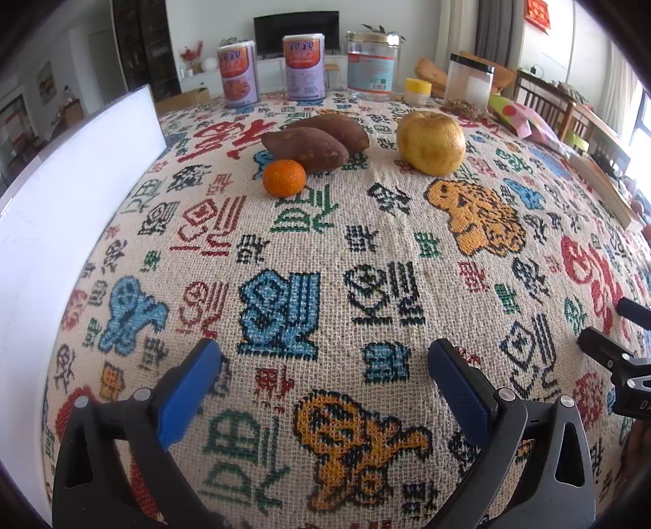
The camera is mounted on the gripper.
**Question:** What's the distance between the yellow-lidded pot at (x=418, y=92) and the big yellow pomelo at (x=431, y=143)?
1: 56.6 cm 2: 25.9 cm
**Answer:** 2

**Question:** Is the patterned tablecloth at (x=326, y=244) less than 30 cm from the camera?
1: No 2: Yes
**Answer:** 2

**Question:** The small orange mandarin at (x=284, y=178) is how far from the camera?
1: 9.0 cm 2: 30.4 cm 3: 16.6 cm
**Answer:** 3

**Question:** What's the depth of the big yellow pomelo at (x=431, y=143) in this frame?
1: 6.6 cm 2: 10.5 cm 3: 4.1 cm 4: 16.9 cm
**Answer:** 4

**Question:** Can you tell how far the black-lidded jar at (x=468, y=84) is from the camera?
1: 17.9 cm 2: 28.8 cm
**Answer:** 2

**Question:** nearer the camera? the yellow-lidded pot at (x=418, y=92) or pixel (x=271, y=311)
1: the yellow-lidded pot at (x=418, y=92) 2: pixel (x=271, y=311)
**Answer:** 2

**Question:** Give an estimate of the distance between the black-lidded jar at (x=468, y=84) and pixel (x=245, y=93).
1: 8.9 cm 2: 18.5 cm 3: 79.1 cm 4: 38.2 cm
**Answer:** 4

